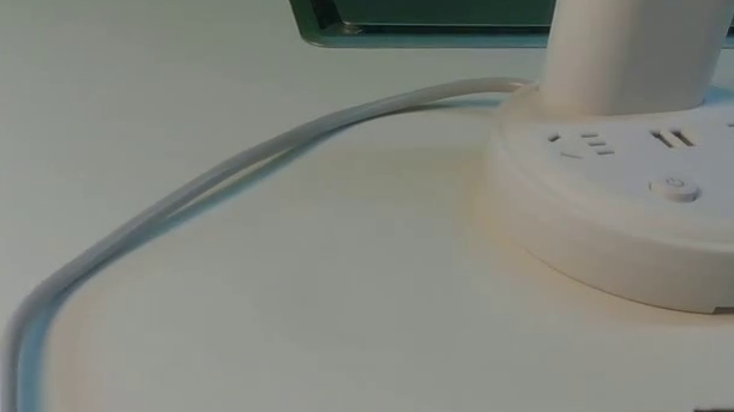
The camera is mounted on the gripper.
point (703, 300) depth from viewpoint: 36 cm
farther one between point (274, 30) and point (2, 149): Point (274, 30)
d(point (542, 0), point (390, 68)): 12 cm
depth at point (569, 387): 33 cm
